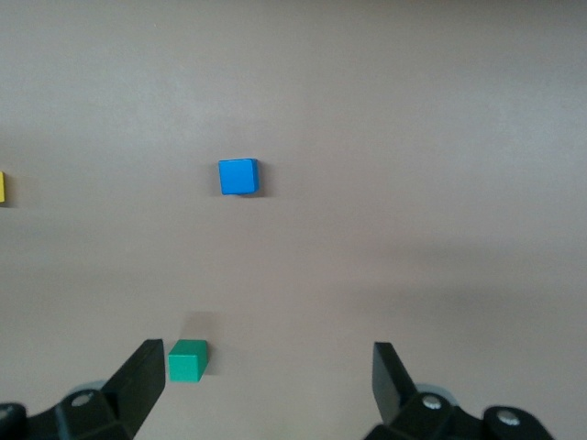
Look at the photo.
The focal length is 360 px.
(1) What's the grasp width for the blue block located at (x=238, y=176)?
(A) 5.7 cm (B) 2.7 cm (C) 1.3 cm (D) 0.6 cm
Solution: (A)
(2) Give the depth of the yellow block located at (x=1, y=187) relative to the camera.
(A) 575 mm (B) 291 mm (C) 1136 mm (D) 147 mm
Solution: (A)
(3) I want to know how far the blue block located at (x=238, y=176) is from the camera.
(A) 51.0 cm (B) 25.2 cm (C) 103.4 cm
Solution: (A)
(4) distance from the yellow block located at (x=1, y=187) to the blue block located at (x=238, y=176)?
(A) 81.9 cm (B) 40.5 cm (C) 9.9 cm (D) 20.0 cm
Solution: (B)
